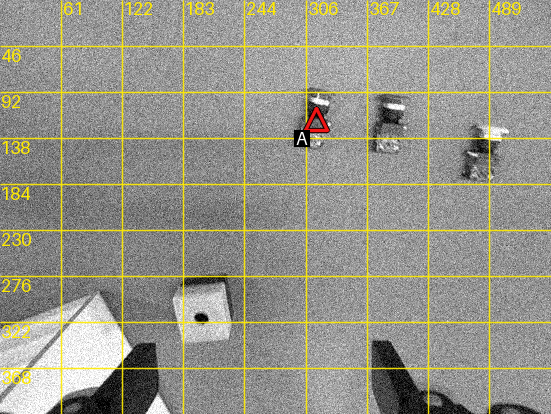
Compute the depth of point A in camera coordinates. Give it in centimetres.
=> Looks like 48.5cm.
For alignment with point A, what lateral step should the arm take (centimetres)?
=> That's 5.2cm right.
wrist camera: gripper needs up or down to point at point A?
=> Up, in the image.
